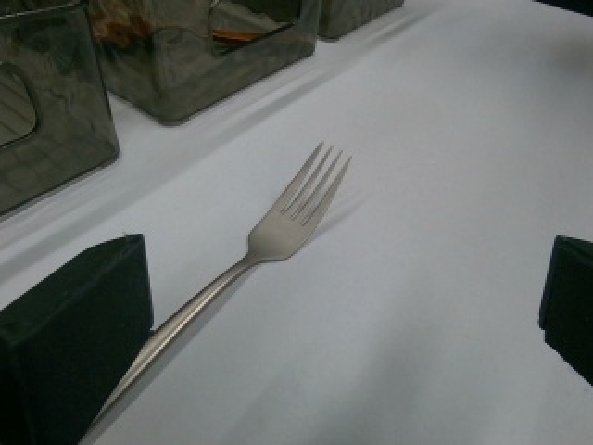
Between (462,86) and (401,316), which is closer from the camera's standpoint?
(401,316)

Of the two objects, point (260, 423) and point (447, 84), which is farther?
point (447, 84)

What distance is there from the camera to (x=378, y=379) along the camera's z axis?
0.475 ft

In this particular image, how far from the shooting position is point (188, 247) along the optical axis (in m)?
0.180

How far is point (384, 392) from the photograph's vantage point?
0.142 meters

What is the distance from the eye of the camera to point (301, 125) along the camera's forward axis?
25.4 centimetres

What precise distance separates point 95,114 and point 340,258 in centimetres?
13.2

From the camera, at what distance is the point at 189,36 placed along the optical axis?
212mm

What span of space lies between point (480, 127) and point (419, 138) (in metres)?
0.052

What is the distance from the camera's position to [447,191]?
0.730ft

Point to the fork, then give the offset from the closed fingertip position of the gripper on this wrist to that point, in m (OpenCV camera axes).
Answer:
(288, 223), offset (-0.017, -0.007, 0.080)

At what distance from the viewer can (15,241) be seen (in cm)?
17.4

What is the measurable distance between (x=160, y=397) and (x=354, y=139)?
0.582ft

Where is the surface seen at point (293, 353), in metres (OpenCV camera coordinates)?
(-0.001, 0.048, 0.149)

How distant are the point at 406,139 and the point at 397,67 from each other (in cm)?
10.2

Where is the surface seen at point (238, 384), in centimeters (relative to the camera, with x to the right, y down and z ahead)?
(-2.0, 5.6, 14.0)

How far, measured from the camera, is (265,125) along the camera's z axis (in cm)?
25.0

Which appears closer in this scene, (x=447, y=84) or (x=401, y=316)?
(x=401, y=316)
